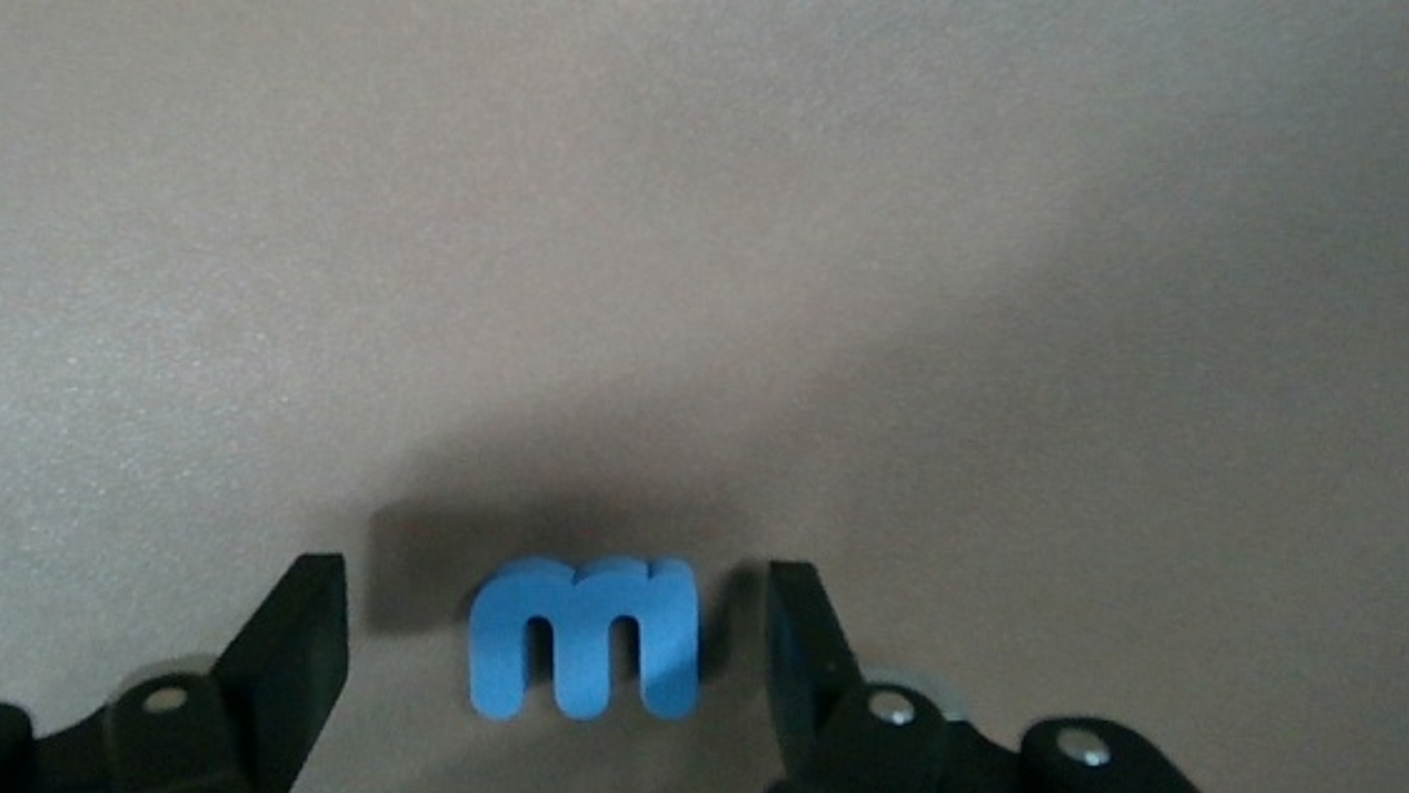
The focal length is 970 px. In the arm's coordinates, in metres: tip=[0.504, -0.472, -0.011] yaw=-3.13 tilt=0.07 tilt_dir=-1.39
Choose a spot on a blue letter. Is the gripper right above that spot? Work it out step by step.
Blue letter: at (586, 636)
Where the gripper would land: (555, 627)
Offset right in the picture: about 0.006 m
Offset up in the picture: about 0.004 m
Picture right, in the arm's axes = (cos(yaw), sin(yaw)) = (cos(-3.13), sin(-3.13)) = (-1.000, -0.012)
Picture up, in the arm's axes = (-sin(yaw), cos(yaw)) = (0.012, -1.000)
Move = offset right * picture right + offset up * picture up = 0.006 * (-1.000, -0.012) + 0.004 * (0.012, -1.000) = (-0.006, -0.004) m
New position = tip + move = (0.504, -0.472) + (-0.006, -0.004) = (0.498, -0.476) m
Length of the move = sqrt((-0.006)^2 + (-0.004)^2) = 0.007 m
Lined up (within 0.02 m)? 0.007 < 0.02, so yes
